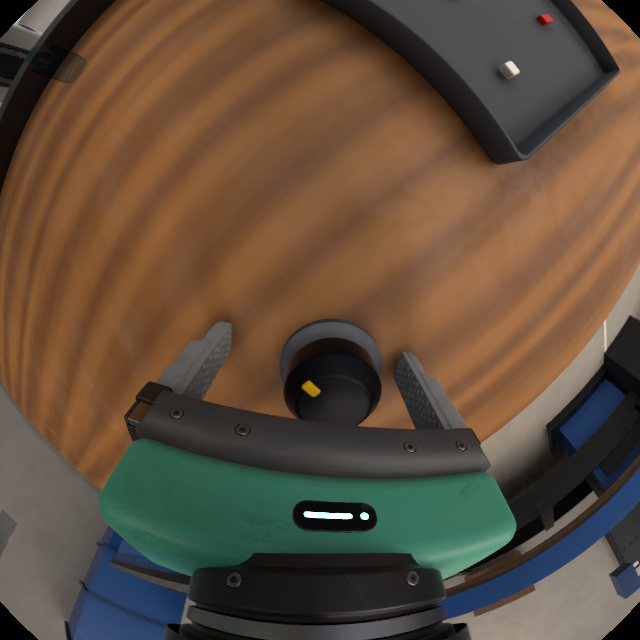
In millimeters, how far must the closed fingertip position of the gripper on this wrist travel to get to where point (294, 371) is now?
34

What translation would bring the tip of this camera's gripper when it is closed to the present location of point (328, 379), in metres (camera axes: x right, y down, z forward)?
(0.007, 0.009, -0.040)

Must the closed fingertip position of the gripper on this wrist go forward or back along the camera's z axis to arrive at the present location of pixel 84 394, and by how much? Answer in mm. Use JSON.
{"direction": "forward", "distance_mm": 27}

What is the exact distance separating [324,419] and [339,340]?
4.5 centimetres

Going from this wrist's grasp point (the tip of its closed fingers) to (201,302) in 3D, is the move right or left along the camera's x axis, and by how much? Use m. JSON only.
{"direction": "left", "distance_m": 0.074}

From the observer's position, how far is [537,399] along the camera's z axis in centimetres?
137.7

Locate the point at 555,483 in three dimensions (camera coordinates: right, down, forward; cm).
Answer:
(188.7, 131.0, 112.3)

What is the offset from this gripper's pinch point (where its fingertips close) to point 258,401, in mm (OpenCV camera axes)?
(-44, 41, 19)

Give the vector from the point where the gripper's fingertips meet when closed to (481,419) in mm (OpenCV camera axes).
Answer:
(155, 74, 33)

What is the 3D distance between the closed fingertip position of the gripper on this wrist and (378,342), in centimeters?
4.1

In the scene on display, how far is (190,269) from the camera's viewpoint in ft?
0.476

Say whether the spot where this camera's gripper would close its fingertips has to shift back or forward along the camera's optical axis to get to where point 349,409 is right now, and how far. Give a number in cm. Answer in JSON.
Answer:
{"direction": "back", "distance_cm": 3.2}

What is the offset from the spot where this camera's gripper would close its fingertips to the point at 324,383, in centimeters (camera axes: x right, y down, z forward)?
(0.5, 1.1, -3.9)

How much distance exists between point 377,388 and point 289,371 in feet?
0.161

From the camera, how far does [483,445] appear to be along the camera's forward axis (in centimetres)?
152.3

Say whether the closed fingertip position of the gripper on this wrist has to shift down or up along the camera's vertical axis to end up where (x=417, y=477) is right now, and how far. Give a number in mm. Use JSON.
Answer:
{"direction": "down", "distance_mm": 25}

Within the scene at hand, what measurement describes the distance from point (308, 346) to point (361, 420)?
52 millimetres

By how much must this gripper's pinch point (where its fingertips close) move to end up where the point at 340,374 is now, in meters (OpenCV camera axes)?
(0.012, 0.006, -0.040)

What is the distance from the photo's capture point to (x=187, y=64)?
0.297 ft

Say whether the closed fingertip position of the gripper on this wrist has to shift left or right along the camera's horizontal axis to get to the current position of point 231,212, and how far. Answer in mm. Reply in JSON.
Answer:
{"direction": "left", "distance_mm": 49}
